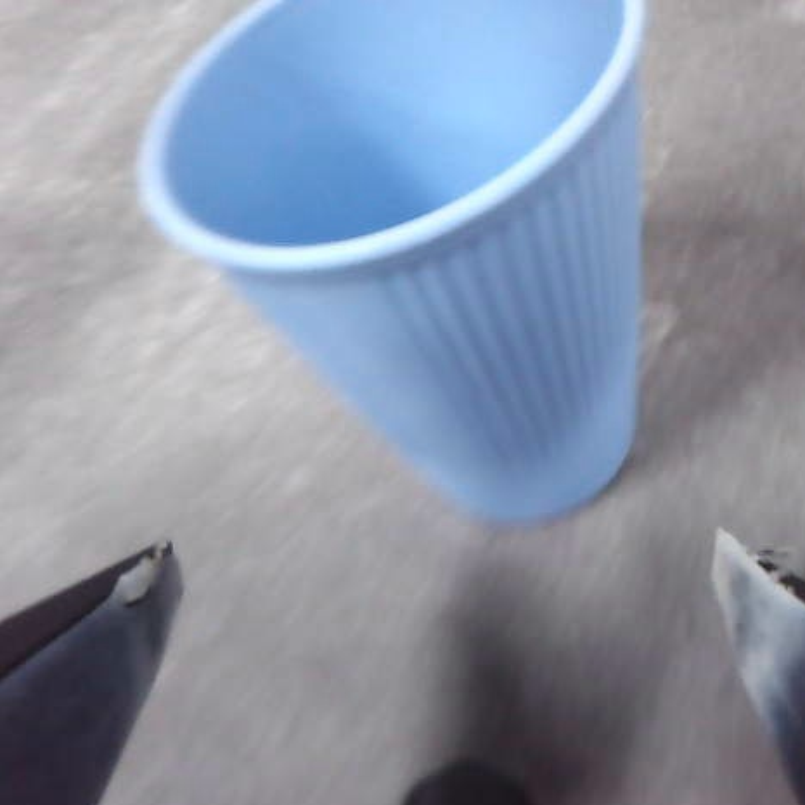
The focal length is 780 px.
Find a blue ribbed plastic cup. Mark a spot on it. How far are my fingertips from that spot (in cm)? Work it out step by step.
Where the fingertips would meet: pixel (454, 563), depth ≈ 13.4 cm
Blue ribbed plastic cup: pixel (404, 173), depth ≈ 17.8 cm
Ahead = object depth - fingertip depth = 17.8 - 13.4 = 4.4 cm
Right of the fingertips ≈ -1.2 cm
Down from the fingertips ≈ -8.1 cm
Straight-line distance = √(ahead² + right² + down²) = √(4.4² + (-1.2)² + (-8.1)²) = 9.3 cm
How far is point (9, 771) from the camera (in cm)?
8.7
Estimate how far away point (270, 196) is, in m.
0.158
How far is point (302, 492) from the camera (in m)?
0.219
